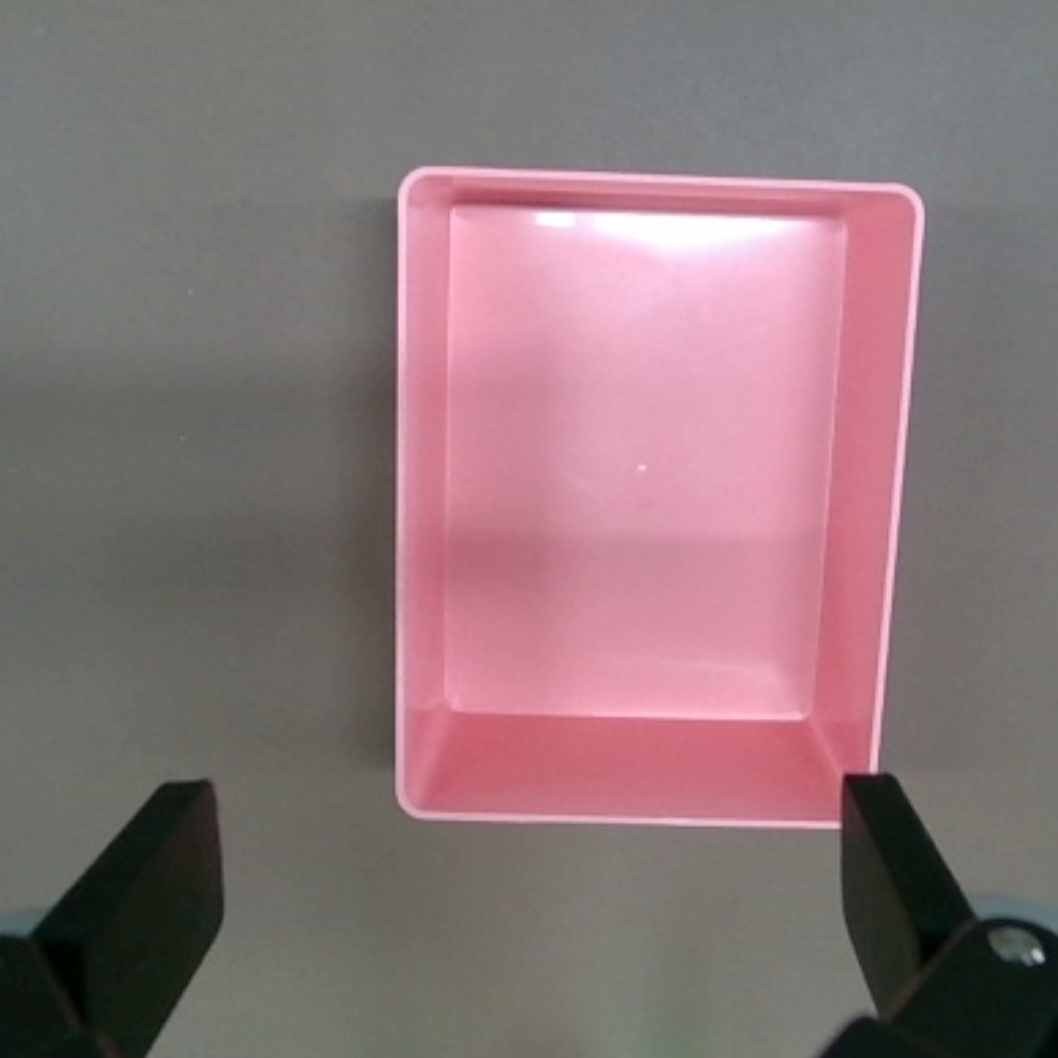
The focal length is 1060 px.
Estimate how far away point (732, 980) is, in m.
0.66
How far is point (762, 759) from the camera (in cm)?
58.7
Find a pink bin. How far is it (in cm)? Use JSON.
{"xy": [658, 366], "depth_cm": 59.3}
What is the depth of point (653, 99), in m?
0.57
